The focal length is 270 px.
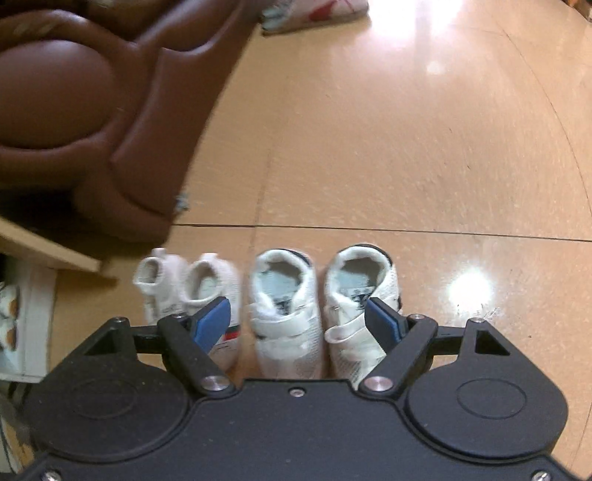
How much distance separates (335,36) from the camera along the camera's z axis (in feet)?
1.48

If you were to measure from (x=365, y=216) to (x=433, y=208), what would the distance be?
7.8cm

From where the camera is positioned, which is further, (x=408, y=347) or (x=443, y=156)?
(x=443, y=156)

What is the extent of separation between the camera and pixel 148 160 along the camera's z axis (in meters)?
0.29

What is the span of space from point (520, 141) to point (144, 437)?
0.45 m

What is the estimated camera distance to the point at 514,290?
0.721 feet

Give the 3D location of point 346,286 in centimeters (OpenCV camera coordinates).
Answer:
(4.2, 4.1, 23.3)

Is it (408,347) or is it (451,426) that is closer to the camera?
(451,426)

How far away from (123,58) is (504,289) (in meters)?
0.48

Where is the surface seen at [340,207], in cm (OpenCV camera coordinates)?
(4.7, -3.5, 30.5)

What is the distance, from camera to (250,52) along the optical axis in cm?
49.4

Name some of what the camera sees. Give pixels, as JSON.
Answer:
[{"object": "white strap sneakers", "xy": [285, 315]}]

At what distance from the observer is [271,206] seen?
331 mm

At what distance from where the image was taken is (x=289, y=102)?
1.313 feet

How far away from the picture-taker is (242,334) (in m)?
0.27

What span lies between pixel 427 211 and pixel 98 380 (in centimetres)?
30.4

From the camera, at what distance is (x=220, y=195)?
362mm

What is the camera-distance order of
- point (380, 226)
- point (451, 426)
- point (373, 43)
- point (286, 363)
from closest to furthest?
point (451, 426)
point (286, 363)
point (380, 226)
point (373, 43)
